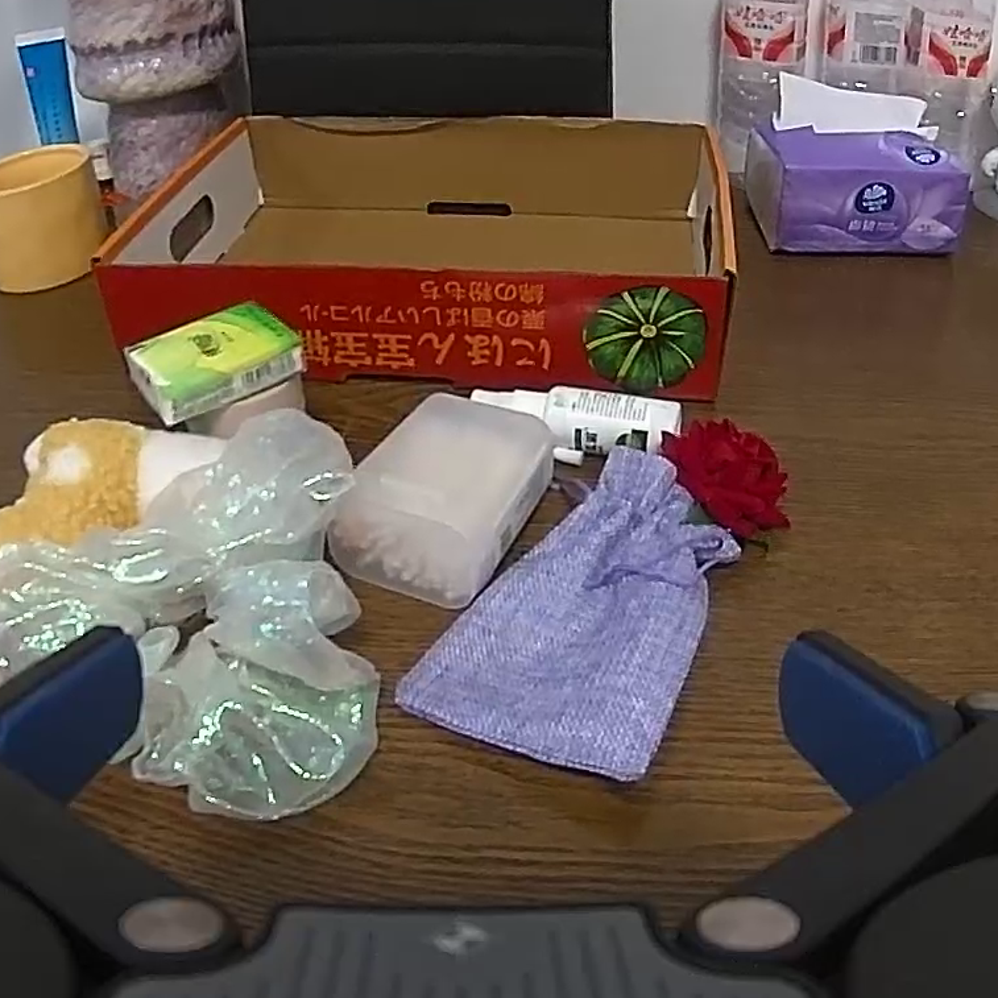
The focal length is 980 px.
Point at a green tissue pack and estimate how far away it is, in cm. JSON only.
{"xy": [214, 359], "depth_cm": 40.6}
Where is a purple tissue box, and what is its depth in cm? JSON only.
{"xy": [853, 207], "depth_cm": 59.6}
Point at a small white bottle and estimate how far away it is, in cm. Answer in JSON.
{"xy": [596, 414], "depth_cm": 43.8}
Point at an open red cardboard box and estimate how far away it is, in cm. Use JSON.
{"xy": [411, 326], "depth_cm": 48.3}
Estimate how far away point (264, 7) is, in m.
0.635
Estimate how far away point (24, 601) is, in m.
0.305
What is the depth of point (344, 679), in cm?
31.3
